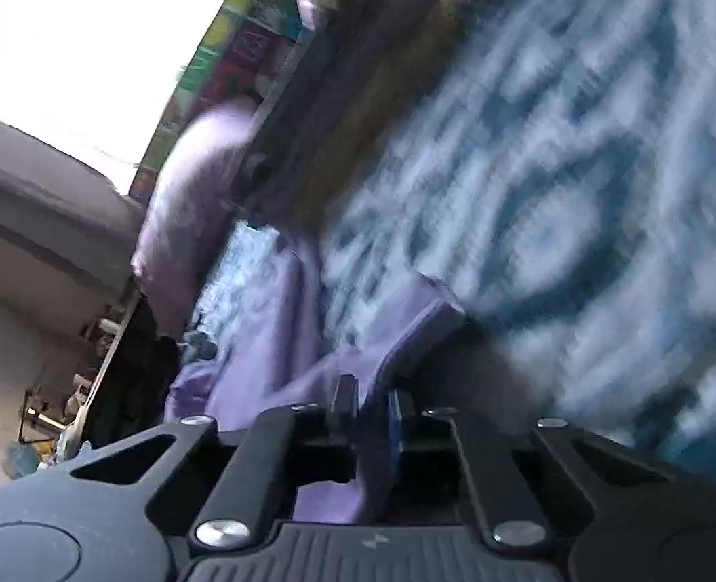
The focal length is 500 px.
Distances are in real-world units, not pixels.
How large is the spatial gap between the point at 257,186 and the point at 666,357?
1.392 feet

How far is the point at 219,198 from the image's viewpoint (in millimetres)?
1317

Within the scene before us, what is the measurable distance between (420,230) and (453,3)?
0.843ft

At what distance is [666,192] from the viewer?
4.43 inches

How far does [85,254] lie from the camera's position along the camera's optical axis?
1.899 meters

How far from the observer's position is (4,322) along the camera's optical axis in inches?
78.27

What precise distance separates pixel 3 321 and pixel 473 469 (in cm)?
257.4

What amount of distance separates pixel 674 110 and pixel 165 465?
15.0cm

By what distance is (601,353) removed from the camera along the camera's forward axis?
0.110m

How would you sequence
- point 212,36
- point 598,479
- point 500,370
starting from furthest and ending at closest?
point 212,36, point 500,370, point 598,479

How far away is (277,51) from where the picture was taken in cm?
161.9

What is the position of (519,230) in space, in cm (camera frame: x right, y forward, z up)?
(5.4, 16.3, 2.0)

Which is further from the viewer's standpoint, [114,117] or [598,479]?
[114,117]

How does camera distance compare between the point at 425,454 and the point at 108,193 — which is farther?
the point at 108,193

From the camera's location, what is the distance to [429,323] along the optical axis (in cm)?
13.9

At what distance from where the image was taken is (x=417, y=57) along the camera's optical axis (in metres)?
0.393

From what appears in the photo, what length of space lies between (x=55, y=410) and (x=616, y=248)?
85.68 inches

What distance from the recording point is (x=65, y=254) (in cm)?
189.2

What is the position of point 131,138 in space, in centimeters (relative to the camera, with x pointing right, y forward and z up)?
(-89.2, 178.5, 58.4)

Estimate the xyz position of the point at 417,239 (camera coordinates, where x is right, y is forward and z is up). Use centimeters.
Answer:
(2.8, 23.5, 2.4)

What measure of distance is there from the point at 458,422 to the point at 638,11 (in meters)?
0.164

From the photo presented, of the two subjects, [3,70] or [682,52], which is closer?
[682,52]

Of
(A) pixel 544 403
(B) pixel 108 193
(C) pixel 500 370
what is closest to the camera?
(A) pixel 544 403
